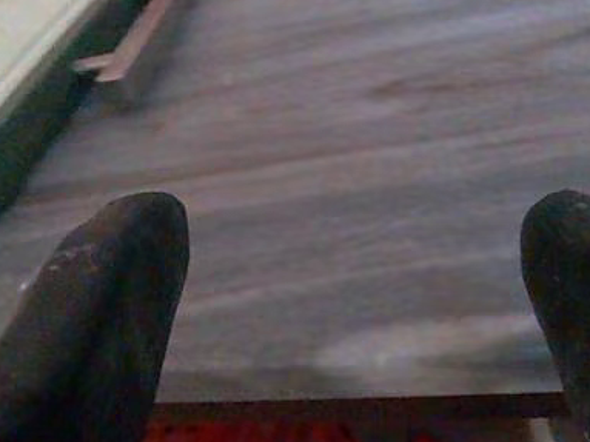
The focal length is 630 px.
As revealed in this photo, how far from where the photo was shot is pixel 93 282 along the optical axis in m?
0.071

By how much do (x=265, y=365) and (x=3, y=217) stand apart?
116mm

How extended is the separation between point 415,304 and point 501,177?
53mm

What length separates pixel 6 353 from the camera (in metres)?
0.062

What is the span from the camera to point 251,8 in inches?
12.46

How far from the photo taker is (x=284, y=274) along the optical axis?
0.165 meters

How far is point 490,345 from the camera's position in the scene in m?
0.137

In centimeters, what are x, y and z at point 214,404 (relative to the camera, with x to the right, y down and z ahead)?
(-1.9, 4.4, 15.5)

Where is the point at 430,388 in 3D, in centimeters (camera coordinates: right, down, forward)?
(3.1, 3.8, 14.3)

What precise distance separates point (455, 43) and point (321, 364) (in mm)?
157

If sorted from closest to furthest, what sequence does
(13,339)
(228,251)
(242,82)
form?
1. (13,339)
2. (228,251)
3. (242,82)

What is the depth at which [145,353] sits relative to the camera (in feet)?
0.275

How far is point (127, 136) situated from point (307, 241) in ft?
0.328

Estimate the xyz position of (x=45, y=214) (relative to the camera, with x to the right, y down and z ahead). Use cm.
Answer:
(-8.1, -0.2, 20.8)

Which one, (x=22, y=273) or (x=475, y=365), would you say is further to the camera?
(x=22, y=273)

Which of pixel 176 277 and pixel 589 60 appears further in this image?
pixel 589 60

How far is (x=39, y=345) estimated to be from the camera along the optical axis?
0.063 m

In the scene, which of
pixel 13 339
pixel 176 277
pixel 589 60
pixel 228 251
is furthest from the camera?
pixel 589 60

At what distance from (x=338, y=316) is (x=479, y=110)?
97 mm

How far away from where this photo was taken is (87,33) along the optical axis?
283mm

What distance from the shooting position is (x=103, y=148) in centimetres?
23.4

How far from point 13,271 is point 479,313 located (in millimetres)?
133

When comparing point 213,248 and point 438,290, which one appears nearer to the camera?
point 438,290
